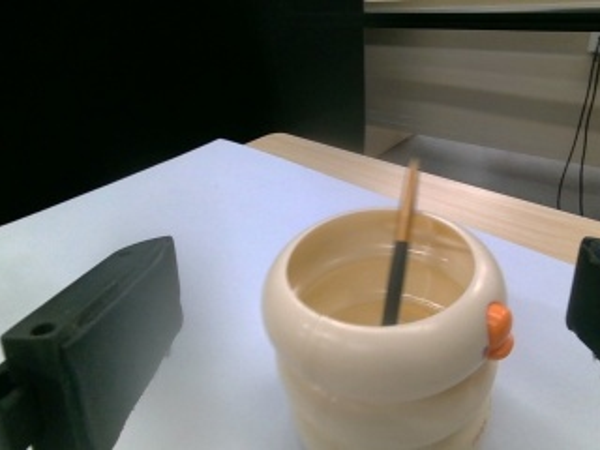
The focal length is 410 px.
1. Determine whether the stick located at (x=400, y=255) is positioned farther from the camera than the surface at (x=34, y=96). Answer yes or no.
No.
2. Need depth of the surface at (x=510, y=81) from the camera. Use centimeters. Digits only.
125.9
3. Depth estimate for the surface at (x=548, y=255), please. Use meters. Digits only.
0.323
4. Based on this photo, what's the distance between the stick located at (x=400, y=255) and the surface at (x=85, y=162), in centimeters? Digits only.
79.1
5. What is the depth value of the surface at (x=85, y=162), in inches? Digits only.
32.2
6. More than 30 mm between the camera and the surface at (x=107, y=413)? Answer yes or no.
Yes.
